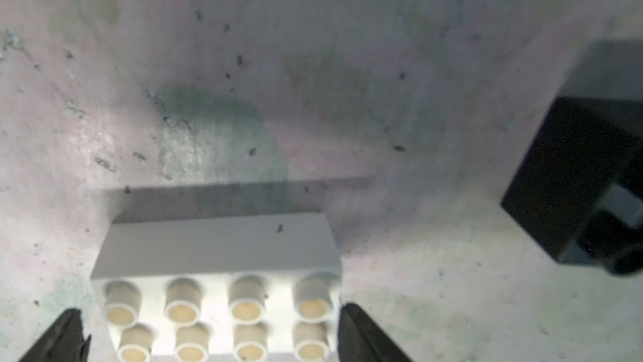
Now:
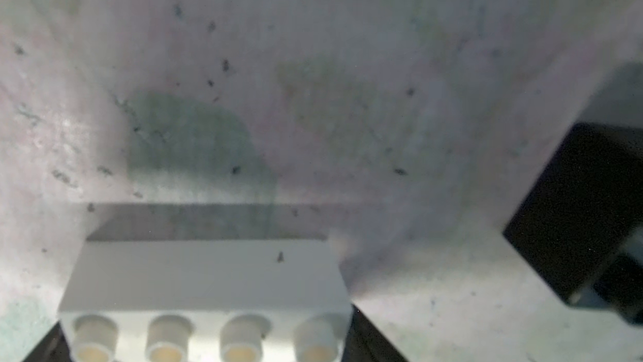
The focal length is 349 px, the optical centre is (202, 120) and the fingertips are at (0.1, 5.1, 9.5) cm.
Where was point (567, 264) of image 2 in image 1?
[556, 225]
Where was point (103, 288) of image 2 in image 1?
[130, 258]
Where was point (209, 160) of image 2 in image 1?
[229, 144]
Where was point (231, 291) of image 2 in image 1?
[238, 258]
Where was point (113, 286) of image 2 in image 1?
[139, 257]
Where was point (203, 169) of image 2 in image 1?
[223, 152]
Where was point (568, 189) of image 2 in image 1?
[554, 157]
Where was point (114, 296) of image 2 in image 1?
[139, 265]
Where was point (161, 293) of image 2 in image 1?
[178, 262]
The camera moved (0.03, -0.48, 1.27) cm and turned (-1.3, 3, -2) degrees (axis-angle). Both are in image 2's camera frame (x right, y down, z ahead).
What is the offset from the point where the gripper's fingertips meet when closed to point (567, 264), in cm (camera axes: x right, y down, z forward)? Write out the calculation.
Same point in image 1: (556, 225)
Lens distortion: small
Without the rotation = (556, 225) rotated by (1.3, -3, 2) degrees = (515, 223)
Shift in x = 515 - 567 = -52 px
Pixels from centre = 515 - 202 = 313 px
Depth = (focal length · move right - pixels from centre · move ahead) / shift = (349 · 0.03 - 313 · 1.27) / (-52) = (10.47 - 397.51) / (-52) = -387.04 / (-52) = 7.4 cm
Right of the camera ≈ 7.7 cm
Down from the camera ≈ 2.9 cm
Offset = (right, down, depth) - fingertips = (7.7, 2.9, 7.4) - (0.1, 5.1, 9.5) = (7.6, -2.2, -2.1) cm
Between the fingers? no
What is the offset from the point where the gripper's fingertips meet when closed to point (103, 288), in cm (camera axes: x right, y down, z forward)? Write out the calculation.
Same point in image 1: (130, 258)
Lens distortion: small
Without the rotation = (130, 258) rotated by (1.3, -3, 2) degrees = (107, 248)
Shift in y = 248 - 288 = -40 px
Pixels from centre = 248 - 120 = 128 px
Depth = (focal length · move down - pixels from centre · move ahead) / shift = (349 · (-0.48) - 128 · 1.27) / (-40) = (-167.52 - 162.56) / (-40) = -330.08 / (-40) = 8.3 cm
Right of the camera ≈ -2.4 cm
Down from the camera ≈ 3.7 cm
Offset = (right, down, depth) - fingertips = (-2.4, 3.7, 8.3) - (0.1, 5.1, 9.5) = (-2.5, -1.4, -1.2) cm
Between the fingers? maybe
